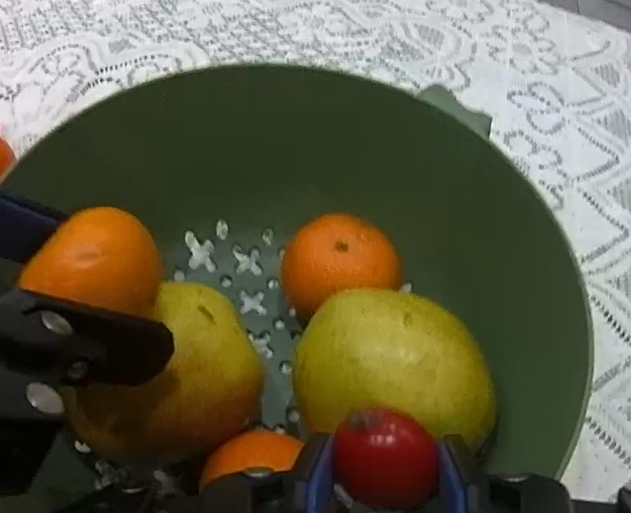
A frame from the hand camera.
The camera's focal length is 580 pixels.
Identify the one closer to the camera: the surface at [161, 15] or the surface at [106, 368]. The surface at [106, 368].
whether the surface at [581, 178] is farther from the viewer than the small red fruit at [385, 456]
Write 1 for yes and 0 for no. 1
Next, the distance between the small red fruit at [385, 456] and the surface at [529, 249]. Approximately 98 millimeters.
